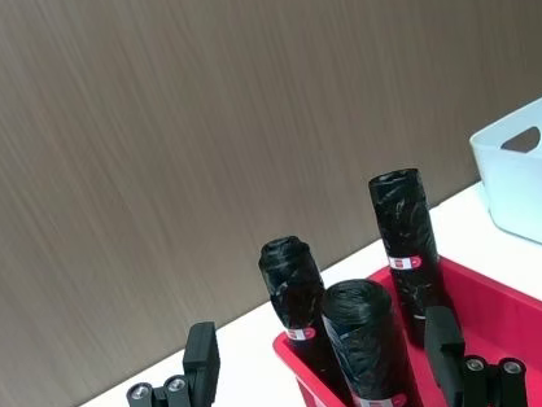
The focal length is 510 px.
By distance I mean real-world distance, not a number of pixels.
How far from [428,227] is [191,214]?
0.26 metres

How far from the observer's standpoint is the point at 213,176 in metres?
0.57

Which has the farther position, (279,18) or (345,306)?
(279,18)

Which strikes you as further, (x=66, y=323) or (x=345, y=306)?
(x=66, y=323)

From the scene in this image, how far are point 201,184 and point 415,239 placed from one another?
0.24 m

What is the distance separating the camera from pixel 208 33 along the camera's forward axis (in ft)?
1.72

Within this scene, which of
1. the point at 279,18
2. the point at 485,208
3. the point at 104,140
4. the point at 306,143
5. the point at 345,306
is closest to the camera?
the point at 345,306

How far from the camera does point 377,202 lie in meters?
0.43

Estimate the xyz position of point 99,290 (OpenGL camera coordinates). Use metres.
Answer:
(-0.177, -0.090, -0.548)

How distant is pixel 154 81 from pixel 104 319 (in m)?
0.26

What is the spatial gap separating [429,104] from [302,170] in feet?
0.66

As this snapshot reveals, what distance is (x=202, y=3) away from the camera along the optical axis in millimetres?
514

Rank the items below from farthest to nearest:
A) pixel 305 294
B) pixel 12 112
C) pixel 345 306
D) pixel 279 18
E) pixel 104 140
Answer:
1. pixel 279 18
2. pixel 104 140
3. pixel 12 112
4. pixel 305 294
5. pixel 345 306

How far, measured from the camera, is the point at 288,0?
548mm

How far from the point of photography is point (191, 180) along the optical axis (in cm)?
55.8

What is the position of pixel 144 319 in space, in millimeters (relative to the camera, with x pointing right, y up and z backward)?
(-137, -125, -576)

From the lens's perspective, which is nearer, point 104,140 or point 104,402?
point 104,140

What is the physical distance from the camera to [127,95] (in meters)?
0.51

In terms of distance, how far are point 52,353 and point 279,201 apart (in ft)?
0.94

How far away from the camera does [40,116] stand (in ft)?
1.59

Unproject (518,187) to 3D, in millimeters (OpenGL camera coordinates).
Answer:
(264, 17, -530)

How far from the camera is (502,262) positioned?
0.55 metres

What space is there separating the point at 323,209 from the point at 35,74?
0.35 meters
